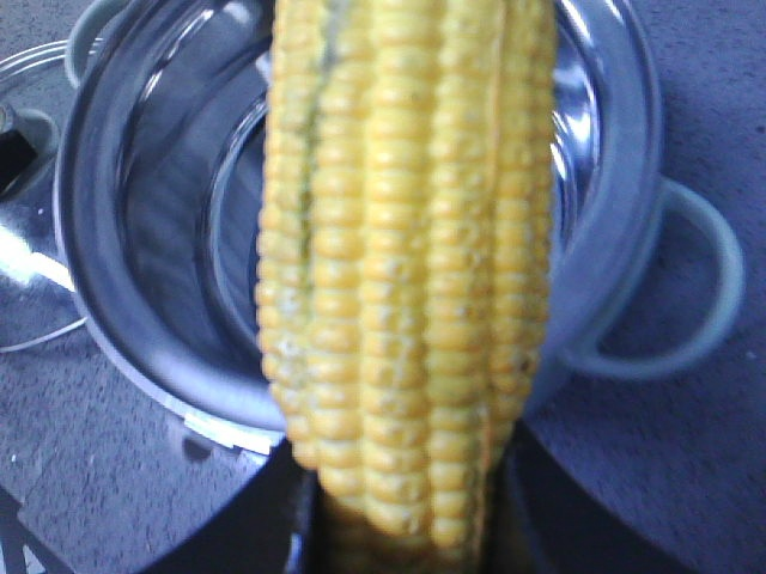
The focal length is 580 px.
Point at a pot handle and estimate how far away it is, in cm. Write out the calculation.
Location: (583, 358)
Opposite edges: (624, 380), (718, 213)
Size in pixels = √((718 − 624)² + (380 − 213)²) = 192 px
True size ≈ 6.6 cm
Distance = focal length × true size ÷ size in pixels = 580 × 6.6 ÷ 192 = 19.9 cm
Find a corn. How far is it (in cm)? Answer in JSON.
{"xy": [402, 286], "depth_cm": 7.8}
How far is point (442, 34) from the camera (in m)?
0.079
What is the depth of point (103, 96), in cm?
26.3
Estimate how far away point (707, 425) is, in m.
0.290
